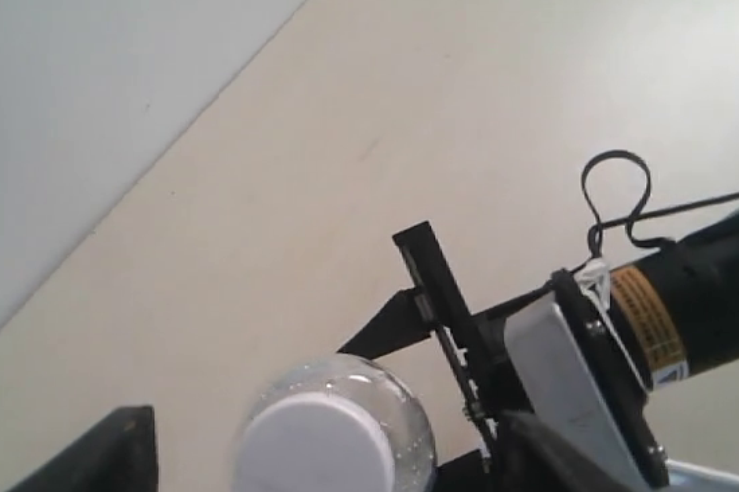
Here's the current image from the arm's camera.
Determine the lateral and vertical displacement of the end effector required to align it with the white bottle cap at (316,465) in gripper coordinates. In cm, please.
Shift 0.3 cm left and 2.1 cm down.

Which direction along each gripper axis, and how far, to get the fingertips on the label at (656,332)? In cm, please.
It's 13.2 cm right, 4.1 cm down and 14.3 cm forward.

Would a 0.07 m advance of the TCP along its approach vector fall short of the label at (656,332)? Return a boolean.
true

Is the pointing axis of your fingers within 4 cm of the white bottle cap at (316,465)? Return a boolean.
true

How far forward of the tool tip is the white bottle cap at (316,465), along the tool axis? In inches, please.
I'd say 1.1 in.

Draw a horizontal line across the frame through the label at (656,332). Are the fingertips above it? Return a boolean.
False.

